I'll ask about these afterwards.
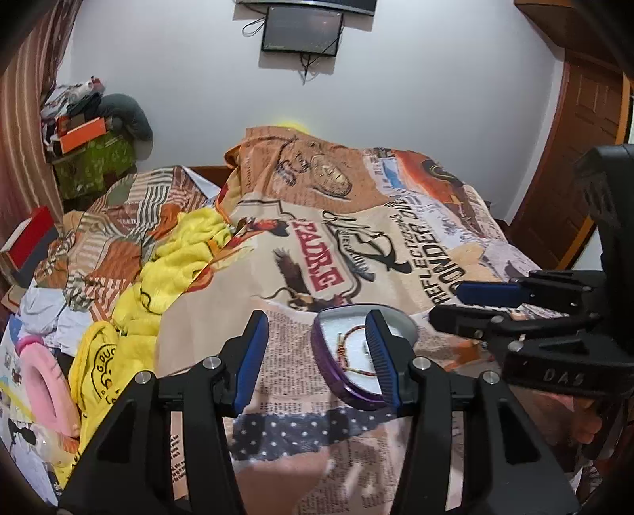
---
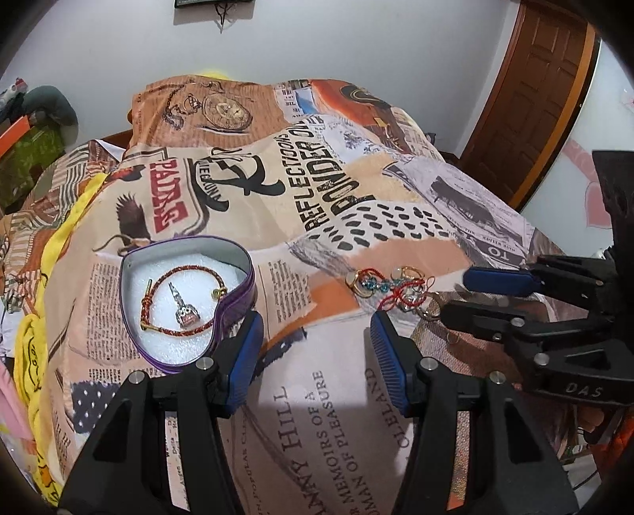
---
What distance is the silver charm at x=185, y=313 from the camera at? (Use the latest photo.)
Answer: Around 134 mm.
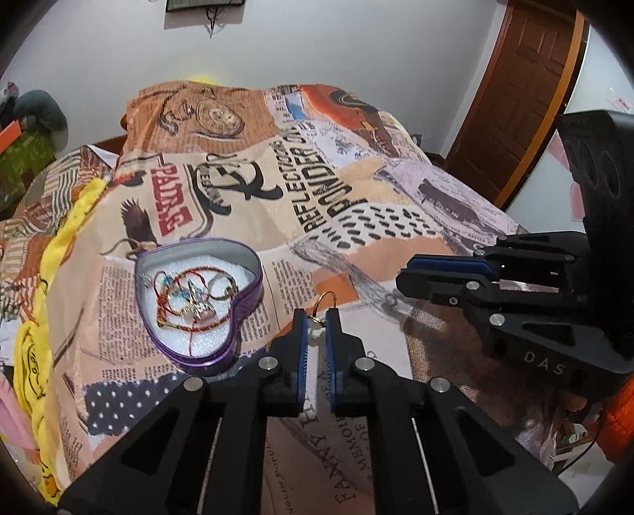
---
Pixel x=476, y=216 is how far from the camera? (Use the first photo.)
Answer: Around 617 mm.
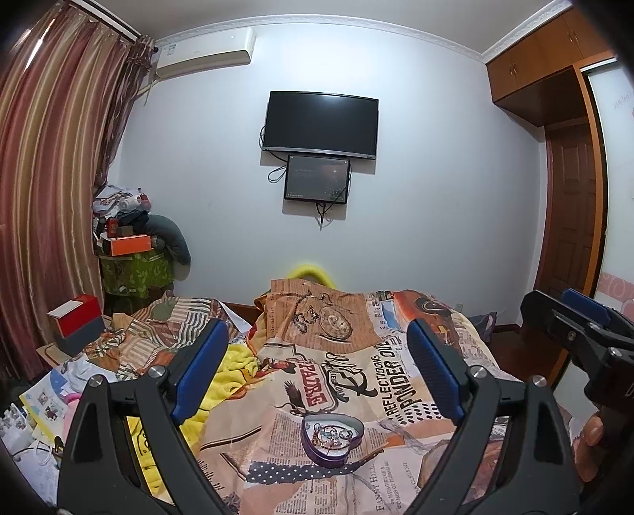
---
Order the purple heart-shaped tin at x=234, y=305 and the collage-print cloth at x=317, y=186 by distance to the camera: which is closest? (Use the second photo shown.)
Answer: The purple heart-shaped tin.
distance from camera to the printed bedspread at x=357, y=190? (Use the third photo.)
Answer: Around 255 mm.
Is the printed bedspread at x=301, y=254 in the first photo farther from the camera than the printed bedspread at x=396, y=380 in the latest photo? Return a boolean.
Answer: False
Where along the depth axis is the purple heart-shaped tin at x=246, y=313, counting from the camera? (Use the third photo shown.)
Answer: Around 174 mm.
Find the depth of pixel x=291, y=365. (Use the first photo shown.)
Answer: Around 205 mm.
